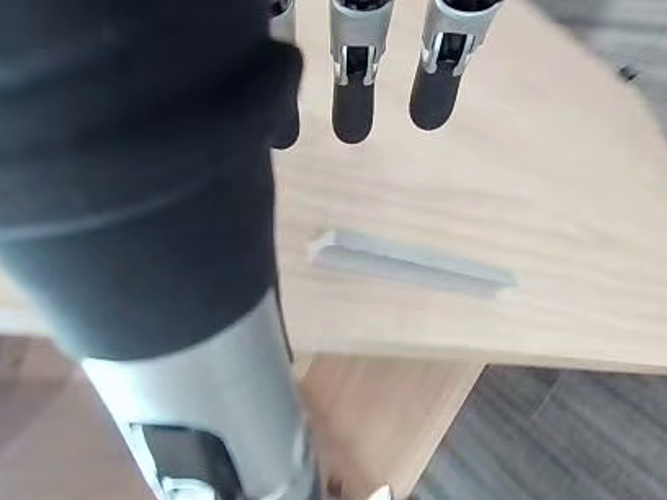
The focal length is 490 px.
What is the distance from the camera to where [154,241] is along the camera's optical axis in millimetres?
59

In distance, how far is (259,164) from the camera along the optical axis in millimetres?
67

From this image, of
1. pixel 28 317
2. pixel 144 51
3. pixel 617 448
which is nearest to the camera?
pixel 144 51

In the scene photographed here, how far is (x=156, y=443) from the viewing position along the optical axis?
3.19 inches

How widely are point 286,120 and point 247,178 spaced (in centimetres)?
1.0

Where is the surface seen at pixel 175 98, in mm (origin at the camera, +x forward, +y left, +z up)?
(52, 17, 16)

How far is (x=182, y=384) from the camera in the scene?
0.244 ft

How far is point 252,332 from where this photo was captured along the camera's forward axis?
0.079 metres

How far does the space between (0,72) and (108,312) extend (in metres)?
0.032

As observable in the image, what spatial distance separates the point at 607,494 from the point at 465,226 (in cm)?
65.6

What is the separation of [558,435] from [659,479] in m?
0.135

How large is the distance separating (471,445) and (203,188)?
93.6 cm

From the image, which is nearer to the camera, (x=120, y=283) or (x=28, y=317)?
(x=120, y=283)

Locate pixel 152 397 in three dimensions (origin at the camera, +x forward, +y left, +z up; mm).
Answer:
(75, 28, -23)

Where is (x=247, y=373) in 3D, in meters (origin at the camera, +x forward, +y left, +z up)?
(0.081, 0.014, -0.020)

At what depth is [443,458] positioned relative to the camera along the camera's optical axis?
0.926 meters

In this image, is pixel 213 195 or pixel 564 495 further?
pixel 564 495

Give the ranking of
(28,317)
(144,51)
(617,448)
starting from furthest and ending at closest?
1. (617,448)
2. (28,317)
3. (144,51)

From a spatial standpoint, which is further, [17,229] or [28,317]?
[28,317]

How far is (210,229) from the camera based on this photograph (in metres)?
0.063

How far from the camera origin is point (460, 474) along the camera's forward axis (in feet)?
2.935

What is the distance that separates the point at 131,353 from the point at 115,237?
0.021 metres

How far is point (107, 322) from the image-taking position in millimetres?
65
